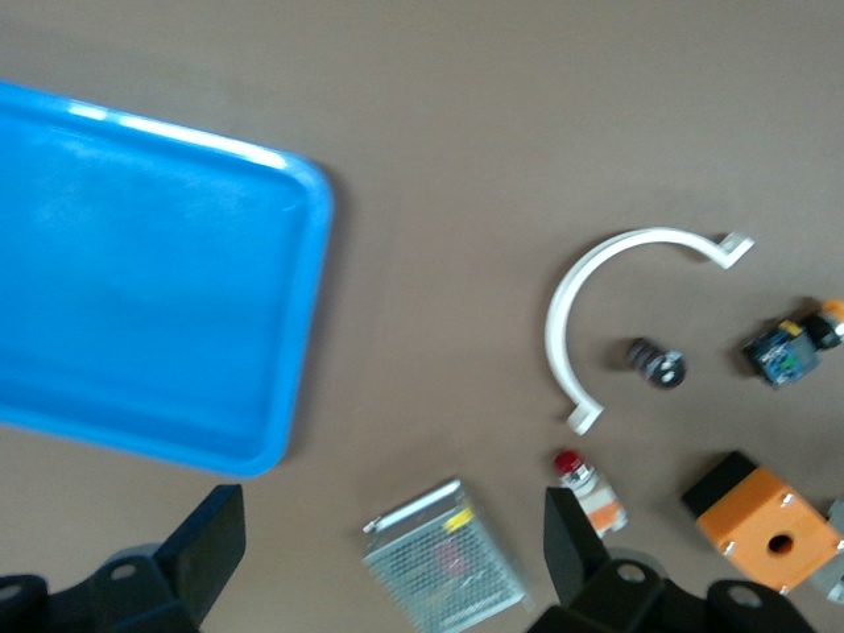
The depth of the blue tray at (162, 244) is 16.0 inches.
With respect to the fingers, the blue tray is located on the left.
